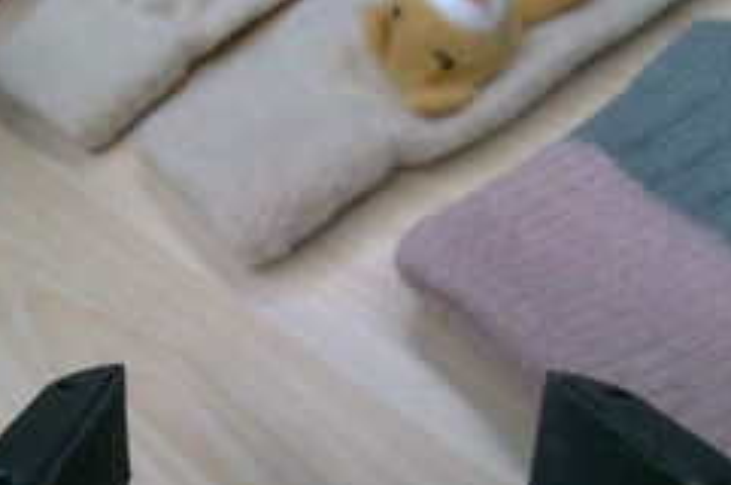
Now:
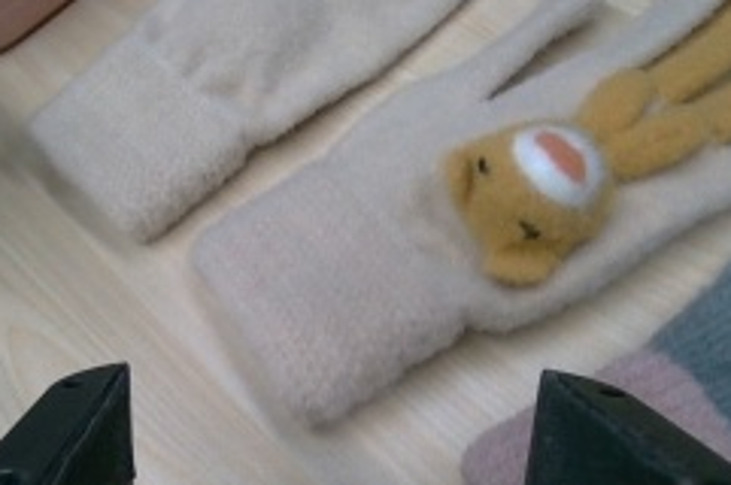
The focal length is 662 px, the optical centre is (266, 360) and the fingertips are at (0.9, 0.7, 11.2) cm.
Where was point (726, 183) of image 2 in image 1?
[625, 7]
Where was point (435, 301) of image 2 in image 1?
[363, 134]
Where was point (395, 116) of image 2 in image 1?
[319, 5]
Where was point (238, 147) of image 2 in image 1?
[177, 53]
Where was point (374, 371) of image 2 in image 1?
[310, 201]
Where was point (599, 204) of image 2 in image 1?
[506, 30]
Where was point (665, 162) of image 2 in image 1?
[566, 2]
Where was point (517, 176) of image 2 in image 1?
[427, 9]
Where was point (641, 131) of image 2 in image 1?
out of view
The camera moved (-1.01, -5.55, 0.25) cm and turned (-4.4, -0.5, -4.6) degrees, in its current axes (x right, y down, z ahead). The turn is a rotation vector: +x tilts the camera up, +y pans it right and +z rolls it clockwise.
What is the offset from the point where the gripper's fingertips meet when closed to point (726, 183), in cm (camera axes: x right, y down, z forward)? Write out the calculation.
Match in image 1: (625, 7)
Lens distortion: small
Corrected for the turn = (625, 7) rotated by (4.4, 0.5, 4.6) degrees = (679, -31)
Shift in y = -31 - 183 = -214 px
Pixels from centre = -31 - 360 = -391 px
Depth = (focal length * move down - pixels from centre * move ahead) / shift = (662 * (-5.55) - (-391) * 0.25) / (-214) = (-3674.1 - (-97.75)) / (-214) = -3576.35 / (-214) = 16.7 cm
Right of the camera = (x - centre x) * depth / focal length = (726 - 266) * 16.7 / 662 = 11.6 cm
Down from the camera = (y - centre y) * depth / focal length = (183 - 360) * 16.7 / 662 = -4.5 cm
From the fingertips = (right, down, depth) - fingertips = (11.6, -4.5, 16.7) - (0.9, 0.7, 11.2) = (10.7, -5.2, 5.5) cm
Would the fingertips close on that exact spot? no
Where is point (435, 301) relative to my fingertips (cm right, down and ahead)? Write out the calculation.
Match in image 1: (363, 134)
Lens distortion: small
Corrected for the turn = (363, 134) rotated by (4.4, 0.5, 4.6) degrees = (392, 84)
Shift in y = 84 - 301 = -217 px
Pixels from centre = 84 - 360 = -276 px
Depth = (focal length * move down - pixels from centre * move ahead) / shift = (662 * (-5.55) - (-276) * 0.25) / (-217) = (-3674.1 - (-69)) / (-217) = -3605.1 / (-217) = 16.6 cm
Right of the camera = (x - centre x) * depth / focal length = (435 - 266) * 16.6 / 662 = 4.2 cm
Down from the camera = (y - centre y) * depth / focal length = (301 - 360) * 16.6 / 662 = -1.5 cm
From the fingertips = (right, down, depth) - fingertips = (4.2, -1.5, 16.6) - (0.9, 0.7, 11.2) = (3.3, -2.2, 5.4) cm
Would the fingertips close on that exact spot? no
